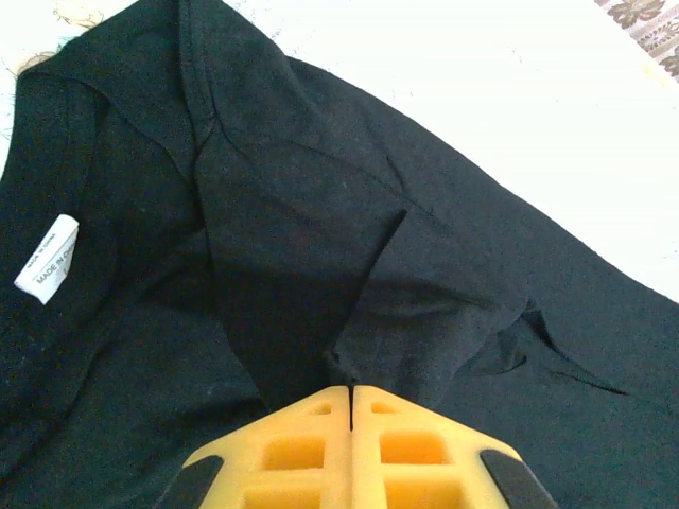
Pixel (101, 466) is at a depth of 158 mm.
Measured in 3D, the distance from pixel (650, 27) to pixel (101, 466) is 783 mm.
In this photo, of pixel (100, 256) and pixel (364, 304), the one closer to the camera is pixel (100, 256).
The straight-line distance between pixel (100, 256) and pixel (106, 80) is 82 mm.
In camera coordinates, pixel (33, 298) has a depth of 165 mm.
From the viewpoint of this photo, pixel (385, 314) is 220 mm away.
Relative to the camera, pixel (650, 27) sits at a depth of 576 mm.
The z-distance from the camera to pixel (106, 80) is 190 mm.
